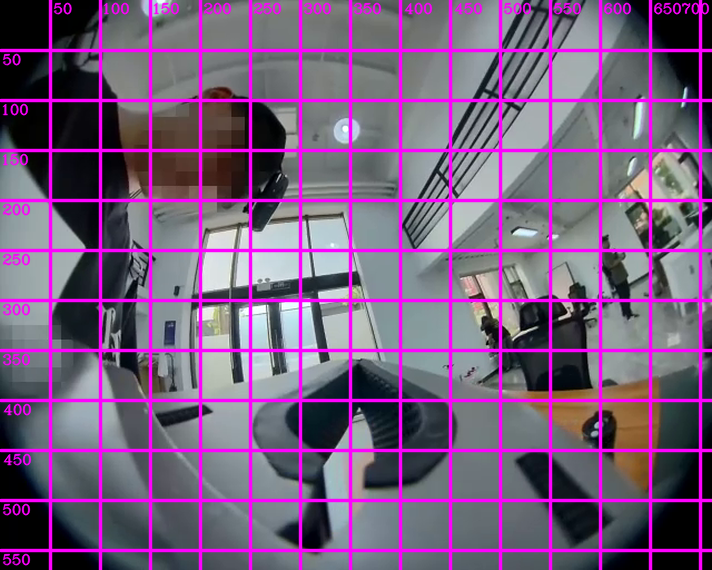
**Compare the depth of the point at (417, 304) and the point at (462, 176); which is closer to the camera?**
The point at (462, 176).

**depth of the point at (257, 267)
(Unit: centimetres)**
327 cm.

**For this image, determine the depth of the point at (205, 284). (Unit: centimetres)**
285 cm.

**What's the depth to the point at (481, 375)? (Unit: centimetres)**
276 cm.

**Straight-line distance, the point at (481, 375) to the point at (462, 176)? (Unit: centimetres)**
381 cm.

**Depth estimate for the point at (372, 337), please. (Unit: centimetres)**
311 cm.

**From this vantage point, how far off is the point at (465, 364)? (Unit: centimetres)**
283 cm.

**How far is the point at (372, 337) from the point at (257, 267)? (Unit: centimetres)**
280 cm.

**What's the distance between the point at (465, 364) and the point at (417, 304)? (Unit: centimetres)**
161 cm.

